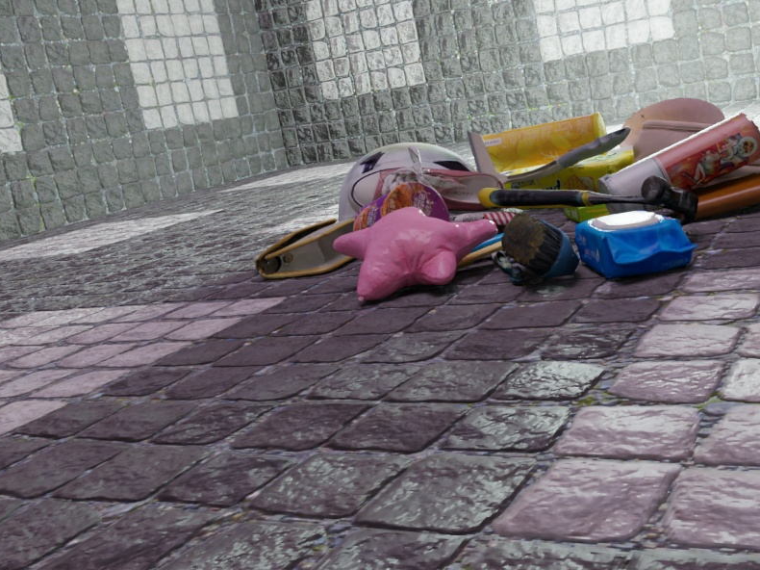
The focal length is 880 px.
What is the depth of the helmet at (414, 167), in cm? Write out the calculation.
Opposite edges: (337, 215), (472, 166)
Physical size parallel to the image plane ≈ 23.7 cm
Size in pixels = sqrt((472 - 337)^2 + (215 - 166)^2) = 144 px
Distance = focal length * physical size / size in pixels = 880 * 23.7 / 144 = 144.8 cm
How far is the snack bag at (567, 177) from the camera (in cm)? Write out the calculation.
Opposite edges: (516, 187), (629, 146)
Physical size parallel to the image plane ≈ 20.0 cm
Size in pixels = sqrt((629 - 516)^2 + (187 - 146)^2) = 120 px
Distance = focal length * physical size / size in pixels = 880 * 20.0 / 120 = 146.7 cm
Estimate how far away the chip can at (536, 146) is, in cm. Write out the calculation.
Opposite edges: (488, 154), (607, 132)
Physical size parallel to the image plane ≈ 19.9 cm
Size in pixels = sqrt((607 - 488)^2 + (154 - 132)^2) = 121 px
Distance = focal length * physical size / size in pixels = 880 * 19.9 / 121 = 144.7 cm
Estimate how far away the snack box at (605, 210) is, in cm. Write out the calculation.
Opposite edges: (564, 215), (655, 208)
Physical size parallel to the image plane ≈ 13.3 cm
Size in pixels = sqrt((655 - 564)^2 + (215 - 208)^2) = 91 px
Distance = focal length * physical size / size in pixels = 880 * 13.3 / 91 = 128.6 cm
